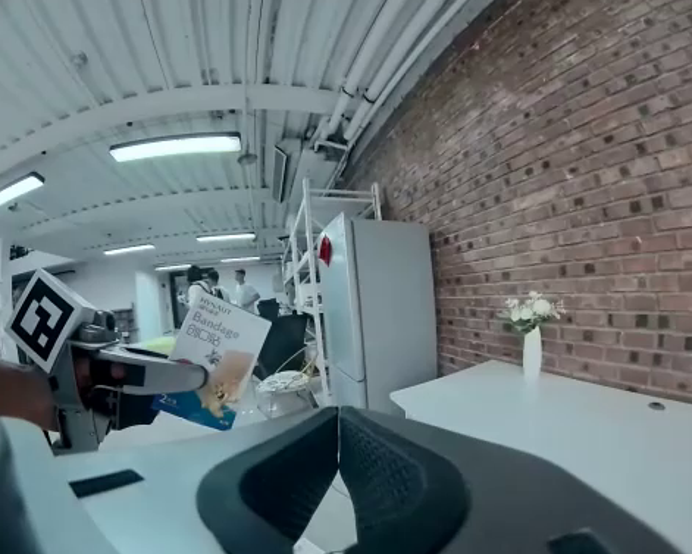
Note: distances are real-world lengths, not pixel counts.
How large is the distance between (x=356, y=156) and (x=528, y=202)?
1947 millimetres

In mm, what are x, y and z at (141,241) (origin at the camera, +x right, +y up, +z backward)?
(-4575, 944, -4021)

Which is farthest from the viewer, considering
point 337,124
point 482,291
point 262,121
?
point 262,121

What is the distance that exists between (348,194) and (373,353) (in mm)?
1335

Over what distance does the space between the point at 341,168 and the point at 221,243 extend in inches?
141.99

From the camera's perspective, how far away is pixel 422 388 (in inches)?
29.88

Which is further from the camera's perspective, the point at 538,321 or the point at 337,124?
the point at 337,124

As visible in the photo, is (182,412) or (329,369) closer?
(182,412)

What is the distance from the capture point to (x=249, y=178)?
3.08 metres

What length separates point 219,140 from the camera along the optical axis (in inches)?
64.64

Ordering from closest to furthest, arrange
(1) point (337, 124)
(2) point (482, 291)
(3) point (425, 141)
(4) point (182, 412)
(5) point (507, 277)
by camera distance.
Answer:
(4) point (182, 412)
(5) point (507, 277)
(2) point (482, 291)
(3) point (425, 141)
(1) point (337, 124)

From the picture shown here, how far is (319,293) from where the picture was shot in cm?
156.9

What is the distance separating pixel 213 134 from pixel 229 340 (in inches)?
83.41

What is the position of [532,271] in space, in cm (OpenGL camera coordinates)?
(76.2, 4.6, -76.8)

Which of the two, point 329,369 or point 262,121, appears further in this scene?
point 262,121

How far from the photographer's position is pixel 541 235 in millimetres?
726

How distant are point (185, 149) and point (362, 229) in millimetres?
1787

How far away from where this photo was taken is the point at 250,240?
4873 mm

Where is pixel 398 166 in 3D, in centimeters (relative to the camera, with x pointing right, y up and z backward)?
(39.8, 84.5, -162.7)

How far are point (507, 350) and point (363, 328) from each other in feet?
2.28

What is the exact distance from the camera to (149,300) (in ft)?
13.02

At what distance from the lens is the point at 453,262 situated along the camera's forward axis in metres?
1.20

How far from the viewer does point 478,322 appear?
1.03m
